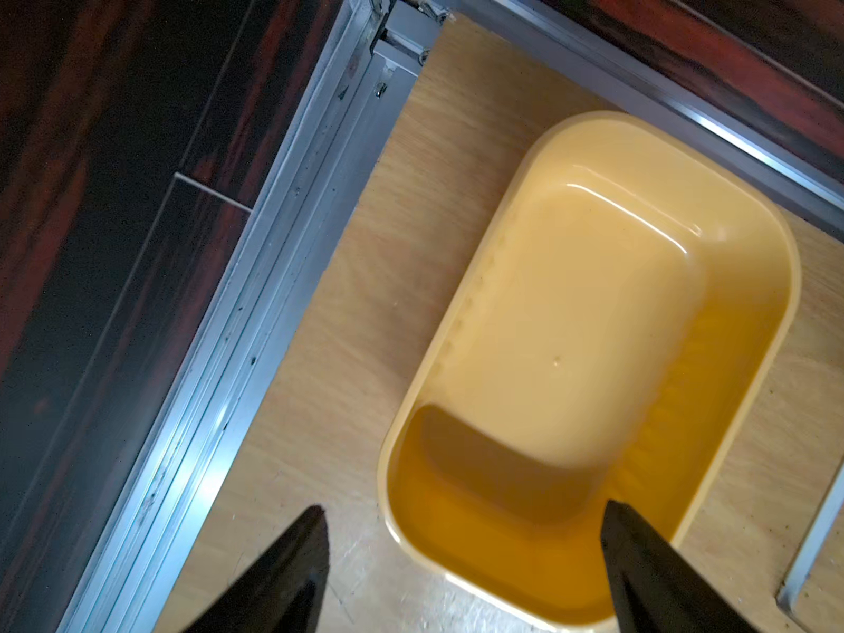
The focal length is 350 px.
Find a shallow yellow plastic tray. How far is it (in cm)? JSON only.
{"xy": [614, 326], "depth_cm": 25.6}
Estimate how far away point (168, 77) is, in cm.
17.7
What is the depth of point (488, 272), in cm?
25.0
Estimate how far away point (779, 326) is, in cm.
19.4
